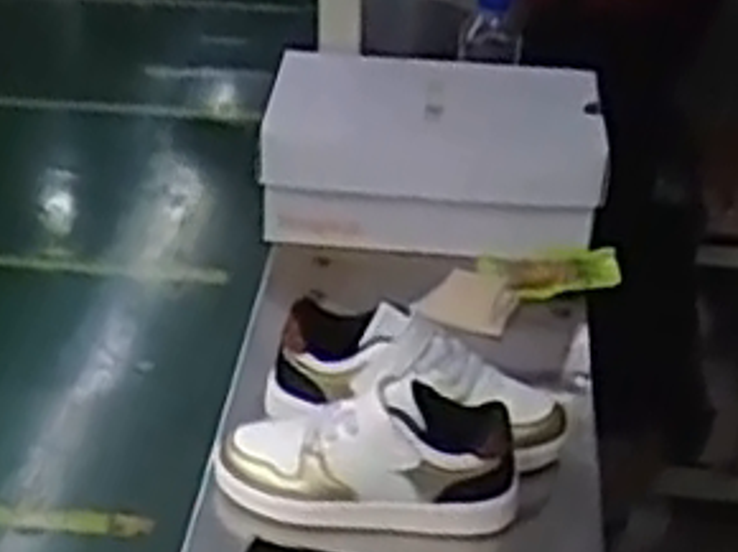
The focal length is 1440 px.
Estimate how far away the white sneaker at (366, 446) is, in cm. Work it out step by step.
Edges: (218, 450), (519, 470)
Actual size across the view: about 19.6 cm
Size in pixels = sqrt((519 - 218)^2 + (470 - 450)^2) = 302 px
Distance = focal length * actual size / size in pixels = 1440 * 19.6 / 302 = 93.5 cm
